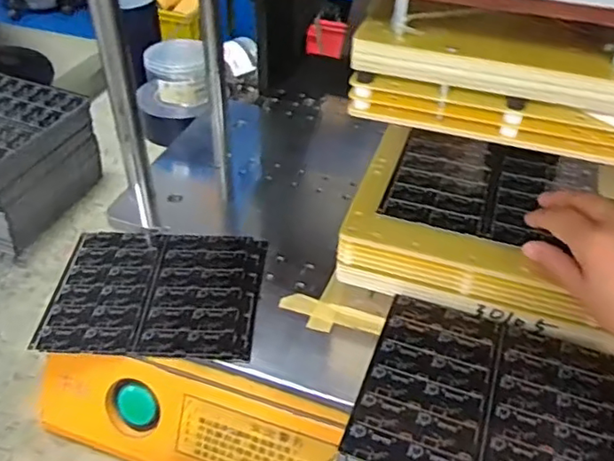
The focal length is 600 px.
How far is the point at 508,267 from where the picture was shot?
1.412ft

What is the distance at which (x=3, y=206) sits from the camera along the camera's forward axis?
0.612m

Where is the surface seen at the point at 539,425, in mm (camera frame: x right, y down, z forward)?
(148, 125, 379)

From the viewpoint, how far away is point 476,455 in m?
0.361

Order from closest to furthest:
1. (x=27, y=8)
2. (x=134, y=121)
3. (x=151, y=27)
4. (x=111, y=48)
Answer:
(x=111, y=48) → (x=134, y=121) → (x=151, y=27) → (x=27, y=8)

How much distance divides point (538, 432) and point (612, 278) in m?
0.107

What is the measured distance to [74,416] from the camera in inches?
19.16

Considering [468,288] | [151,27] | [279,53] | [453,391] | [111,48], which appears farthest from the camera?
[151,27]

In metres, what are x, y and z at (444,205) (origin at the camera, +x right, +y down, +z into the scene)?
(0.109, -0.020, 0.472)

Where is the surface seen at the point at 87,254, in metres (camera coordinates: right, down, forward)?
(-0.199, 0.022, 0.539)

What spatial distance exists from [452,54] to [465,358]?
207mm

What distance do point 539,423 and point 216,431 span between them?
0.760ft

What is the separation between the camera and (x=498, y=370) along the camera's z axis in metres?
0.409

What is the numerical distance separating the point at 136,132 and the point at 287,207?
0.340 m

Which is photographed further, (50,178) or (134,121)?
(50,178)

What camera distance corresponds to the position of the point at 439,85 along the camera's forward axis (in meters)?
0.360

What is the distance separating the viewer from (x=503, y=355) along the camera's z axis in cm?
41.8

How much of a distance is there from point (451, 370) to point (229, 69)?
557mm

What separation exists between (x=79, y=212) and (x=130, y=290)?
23.8 centimetres

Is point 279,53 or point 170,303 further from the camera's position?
point 279,53

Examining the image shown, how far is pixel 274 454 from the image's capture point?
44.1cm

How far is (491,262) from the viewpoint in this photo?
433 mm

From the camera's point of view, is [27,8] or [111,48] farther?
[27,8]
